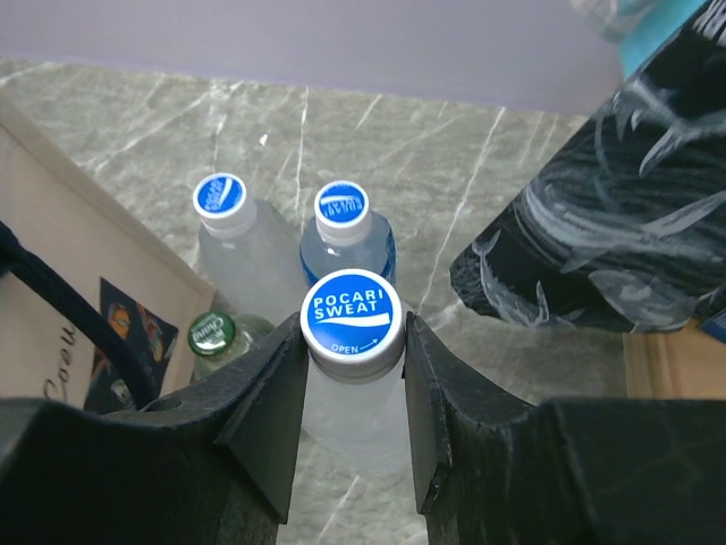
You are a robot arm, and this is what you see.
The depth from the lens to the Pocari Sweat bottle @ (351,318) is 12.6 cm.
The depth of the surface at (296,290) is 31.7 cm.
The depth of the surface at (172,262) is 37.2 cm.
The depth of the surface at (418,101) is 54.1 cm.
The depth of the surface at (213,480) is 6.2 cm.
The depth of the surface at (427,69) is 51.0 cm.
